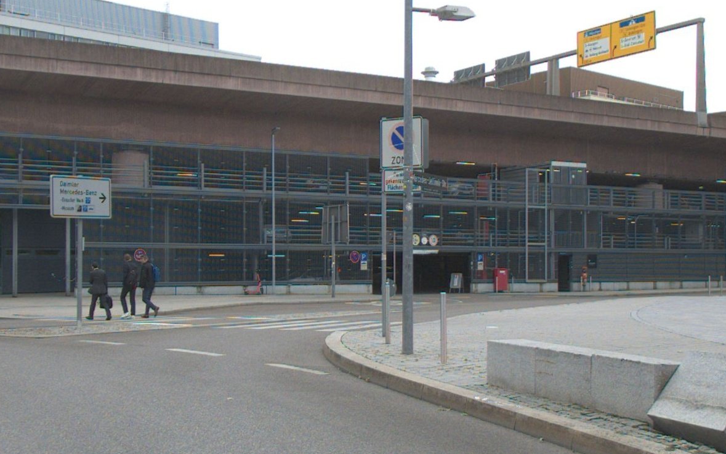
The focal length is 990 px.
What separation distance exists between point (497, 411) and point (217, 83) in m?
43.8

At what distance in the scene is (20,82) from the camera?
160 feet

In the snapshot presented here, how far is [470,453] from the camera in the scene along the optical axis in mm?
8261

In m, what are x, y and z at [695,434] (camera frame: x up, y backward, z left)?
(-1.66, -8.37, -2.78)

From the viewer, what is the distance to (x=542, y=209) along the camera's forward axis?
6314 cm

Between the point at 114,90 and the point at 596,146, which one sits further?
the point at 596,146

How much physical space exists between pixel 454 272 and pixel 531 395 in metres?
49.3

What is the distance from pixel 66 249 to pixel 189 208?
249 inches

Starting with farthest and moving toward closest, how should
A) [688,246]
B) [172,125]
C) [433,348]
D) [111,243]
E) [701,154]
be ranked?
[701,154]
[688,246]
[172,125]
[111,243]
[433,348]

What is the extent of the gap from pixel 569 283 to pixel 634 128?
12.1 metres

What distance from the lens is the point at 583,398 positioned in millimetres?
9925

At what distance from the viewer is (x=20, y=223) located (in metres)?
48.9

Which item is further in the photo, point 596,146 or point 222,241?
point 596,146

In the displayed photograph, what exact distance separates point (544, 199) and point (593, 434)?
178 ft

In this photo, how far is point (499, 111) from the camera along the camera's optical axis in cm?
6172

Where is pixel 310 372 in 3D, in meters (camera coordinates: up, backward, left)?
(-1.93, -13.77, 0.74)

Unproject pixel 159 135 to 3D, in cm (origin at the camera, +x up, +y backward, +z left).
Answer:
(480, -5439, 1120)

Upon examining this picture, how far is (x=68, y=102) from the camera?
51.9 m

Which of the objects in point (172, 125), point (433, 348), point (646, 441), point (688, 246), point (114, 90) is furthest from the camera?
point (688, 246)

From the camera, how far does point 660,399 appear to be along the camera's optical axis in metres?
8.70

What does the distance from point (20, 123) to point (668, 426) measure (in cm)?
4709

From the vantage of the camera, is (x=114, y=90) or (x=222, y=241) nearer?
(x=114, y=90)

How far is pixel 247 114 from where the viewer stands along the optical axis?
57.3m
